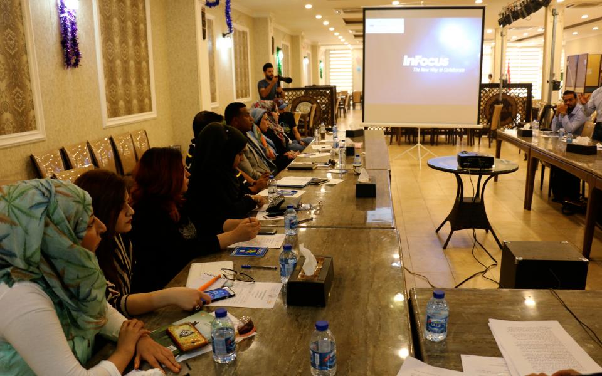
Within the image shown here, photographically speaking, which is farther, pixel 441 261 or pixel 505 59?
pixel 505 59

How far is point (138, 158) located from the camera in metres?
5.61

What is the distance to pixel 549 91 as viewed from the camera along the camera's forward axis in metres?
7.46

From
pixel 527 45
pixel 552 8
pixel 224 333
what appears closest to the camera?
pixel 224 333

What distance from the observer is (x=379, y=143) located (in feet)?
18.2

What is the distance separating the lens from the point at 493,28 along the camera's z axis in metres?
14.7

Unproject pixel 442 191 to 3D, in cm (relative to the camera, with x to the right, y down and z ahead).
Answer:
(181, 4, 612)

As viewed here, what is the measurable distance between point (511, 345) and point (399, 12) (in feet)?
18.7

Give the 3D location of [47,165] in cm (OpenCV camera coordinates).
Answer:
(-217, -20, 409)

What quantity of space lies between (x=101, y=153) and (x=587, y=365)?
463cm

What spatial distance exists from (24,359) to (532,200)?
5518 mm

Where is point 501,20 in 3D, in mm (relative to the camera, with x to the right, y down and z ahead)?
(3604, -3008, 8578)

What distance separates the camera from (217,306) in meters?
1.61

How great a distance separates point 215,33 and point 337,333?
8074 mm

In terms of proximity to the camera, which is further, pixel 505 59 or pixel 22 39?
pixel 505 59

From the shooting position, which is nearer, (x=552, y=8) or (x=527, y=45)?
(x=552, y=8)

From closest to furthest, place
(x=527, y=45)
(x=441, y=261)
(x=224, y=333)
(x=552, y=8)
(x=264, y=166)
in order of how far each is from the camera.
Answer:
(x=224, y=333)
(x=441, y=261)
(x=264, y=166)
(x=552, y=8)
(x=527, y=45)

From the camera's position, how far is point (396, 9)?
20.5 feet

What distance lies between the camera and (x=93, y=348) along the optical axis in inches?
53.3

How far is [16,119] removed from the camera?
3.88 metres

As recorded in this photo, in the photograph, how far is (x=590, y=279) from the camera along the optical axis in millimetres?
3412

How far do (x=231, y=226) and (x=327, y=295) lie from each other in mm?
1071

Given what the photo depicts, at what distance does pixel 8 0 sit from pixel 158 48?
116 inches
